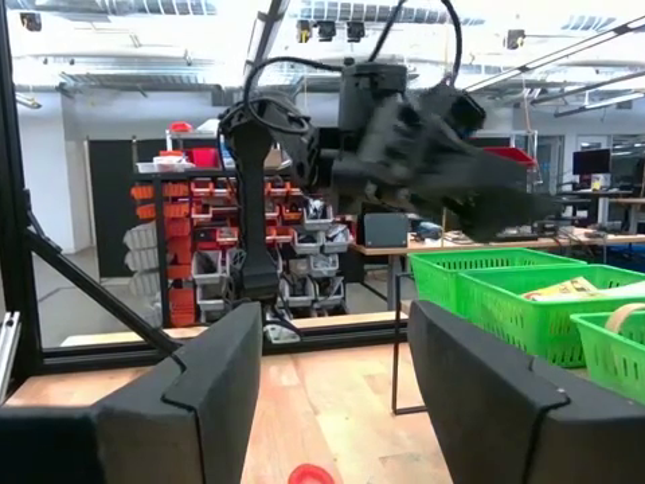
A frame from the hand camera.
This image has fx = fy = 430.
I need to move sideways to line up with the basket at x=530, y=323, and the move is 16 cm right.
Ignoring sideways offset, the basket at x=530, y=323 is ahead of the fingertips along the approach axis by 18 cm.
